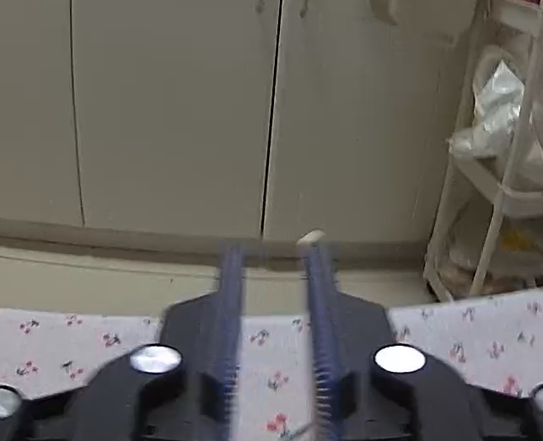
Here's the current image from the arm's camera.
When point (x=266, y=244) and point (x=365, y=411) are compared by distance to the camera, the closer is point (x=365, y=411).
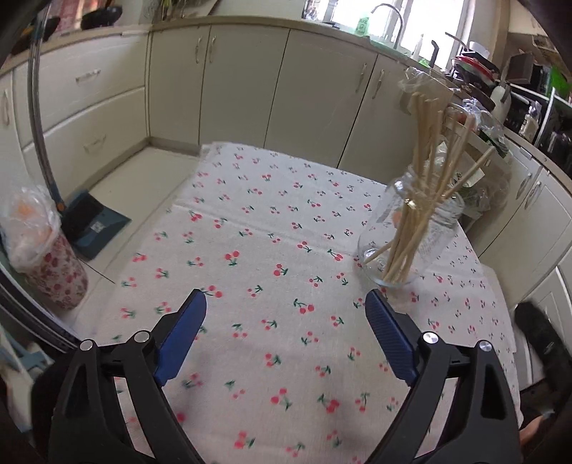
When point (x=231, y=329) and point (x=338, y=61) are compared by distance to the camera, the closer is point (x=231, y=329).
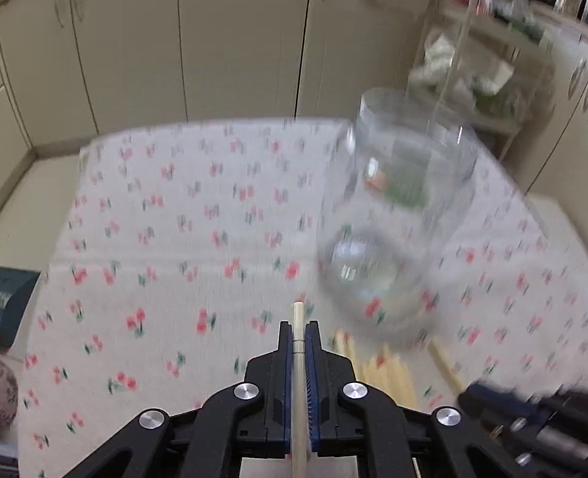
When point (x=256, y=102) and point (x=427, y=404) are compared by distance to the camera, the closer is point (x=427, y=404).
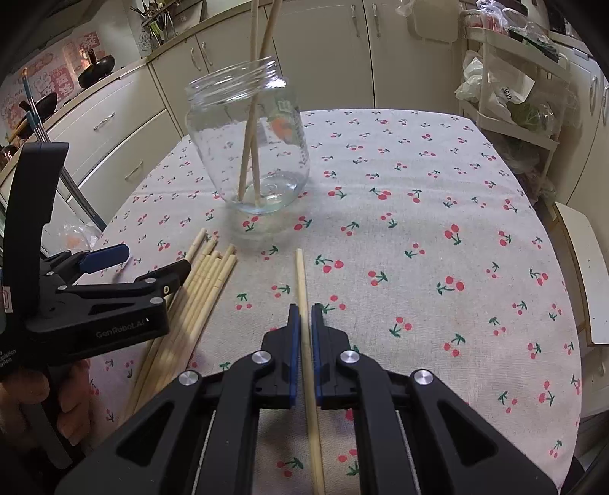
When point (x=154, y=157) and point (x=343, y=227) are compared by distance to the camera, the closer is point (x=343, y=227).
